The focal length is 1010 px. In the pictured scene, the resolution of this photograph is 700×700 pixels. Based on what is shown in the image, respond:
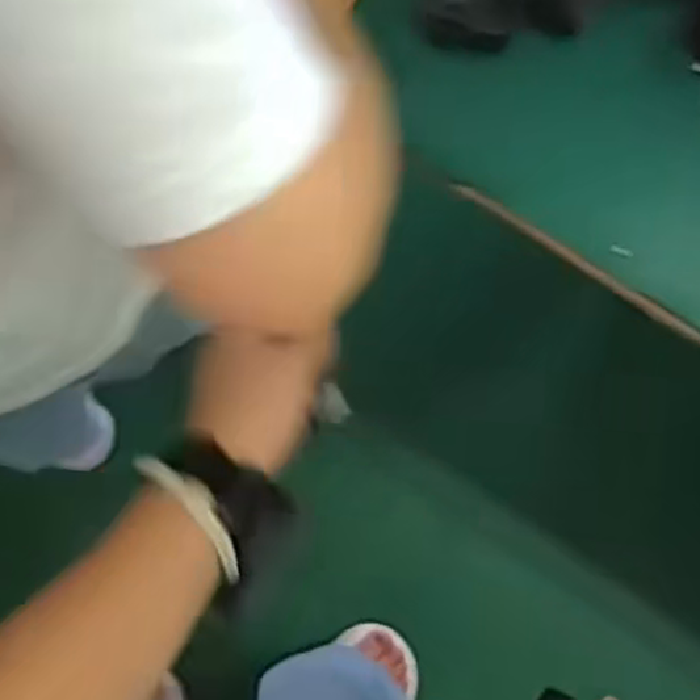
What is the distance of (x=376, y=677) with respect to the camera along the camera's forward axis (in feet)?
4.101

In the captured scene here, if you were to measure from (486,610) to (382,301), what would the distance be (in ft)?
1.572

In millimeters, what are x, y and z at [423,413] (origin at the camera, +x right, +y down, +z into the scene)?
(104, 92, 1495)

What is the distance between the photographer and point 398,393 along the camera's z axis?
58.64 inches

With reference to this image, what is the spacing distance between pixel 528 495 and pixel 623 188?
0.724 m

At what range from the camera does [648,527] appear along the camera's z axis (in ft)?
4.924

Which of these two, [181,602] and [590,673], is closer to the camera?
[181,602]

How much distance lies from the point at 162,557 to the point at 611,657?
4.086 ft

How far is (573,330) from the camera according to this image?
56.66 inches

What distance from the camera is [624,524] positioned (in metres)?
1.497

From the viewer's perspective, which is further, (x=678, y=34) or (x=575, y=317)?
(x=575, y=317)

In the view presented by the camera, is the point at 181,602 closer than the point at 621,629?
Yes

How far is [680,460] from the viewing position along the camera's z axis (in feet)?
4.772

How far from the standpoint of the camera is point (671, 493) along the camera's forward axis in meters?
1.476

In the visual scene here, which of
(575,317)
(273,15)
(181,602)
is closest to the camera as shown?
(273,15)

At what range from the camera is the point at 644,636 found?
1.546 meters

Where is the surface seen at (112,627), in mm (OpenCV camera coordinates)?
(-102, 119, 425)

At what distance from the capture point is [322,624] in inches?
58.35

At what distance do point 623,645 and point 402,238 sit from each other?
683 millimetres

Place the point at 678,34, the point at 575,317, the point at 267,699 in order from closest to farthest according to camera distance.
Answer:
1. the point at 678,34
2. the point at 267,699
3. the point at 575,317

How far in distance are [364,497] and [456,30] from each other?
39.29 inches

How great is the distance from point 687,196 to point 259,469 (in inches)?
18.93

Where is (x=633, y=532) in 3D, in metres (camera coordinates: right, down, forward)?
(0.399, 0.261, 1.501)
